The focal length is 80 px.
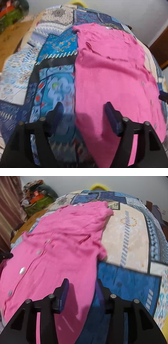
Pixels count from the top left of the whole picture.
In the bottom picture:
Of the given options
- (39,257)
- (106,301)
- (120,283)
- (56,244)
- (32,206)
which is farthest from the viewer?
(32,206)

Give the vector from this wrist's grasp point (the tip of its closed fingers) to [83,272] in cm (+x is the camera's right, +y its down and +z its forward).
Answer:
(0.2, -1.6, 1.6)

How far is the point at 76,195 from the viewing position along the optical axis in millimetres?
526

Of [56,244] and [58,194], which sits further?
[58,194]

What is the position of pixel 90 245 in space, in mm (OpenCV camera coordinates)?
(14, -32, 178)

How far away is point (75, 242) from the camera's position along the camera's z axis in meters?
0.19

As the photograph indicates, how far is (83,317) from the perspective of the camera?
10.4 cm

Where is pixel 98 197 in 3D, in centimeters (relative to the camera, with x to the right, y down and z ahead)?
(11.0, -47.0, 45.5)

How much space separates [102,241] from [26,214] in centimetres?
201.3

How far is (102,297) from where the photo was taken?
0.08 meters

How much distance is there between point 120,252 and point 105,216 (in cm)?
11.4

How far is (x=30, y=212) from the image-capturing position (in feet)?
3.94

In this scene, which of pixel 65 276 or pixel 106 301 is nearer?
pixel 106 301

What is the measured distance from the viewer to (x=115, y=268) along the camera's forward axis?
0.16 m

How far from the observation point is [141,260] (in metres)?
0.15

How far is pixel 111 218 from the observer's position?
218 millimetres

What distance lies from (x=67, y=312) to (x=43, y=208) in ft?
4.55

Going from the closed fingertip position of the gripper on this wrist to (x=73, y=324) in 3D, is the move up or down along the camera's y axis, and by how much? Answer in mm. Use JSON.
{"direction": "down", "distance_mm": 61}

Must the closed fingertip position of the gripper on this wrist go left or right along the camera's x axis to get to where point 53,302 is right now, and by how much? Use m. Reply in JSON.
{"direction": "left", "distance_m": 0.027}

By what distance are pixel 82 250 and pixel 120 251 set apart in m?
0.09

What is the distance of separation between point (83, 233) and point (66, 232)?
4.8cm

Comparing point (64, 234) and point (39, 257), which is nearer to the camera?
point (39, 257)

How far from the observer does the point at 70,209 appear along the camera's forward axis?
276mm

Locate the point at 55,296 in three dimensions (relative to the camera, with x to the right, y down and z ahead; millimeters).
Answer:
(-30, 39, 75)

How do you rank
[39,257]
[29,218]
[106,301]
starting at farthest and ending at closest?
[29,218]
[39,257]
[106,301]

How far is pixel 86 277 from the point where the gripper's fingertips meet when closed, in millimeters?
14

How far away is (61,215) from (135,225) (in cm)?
25.8
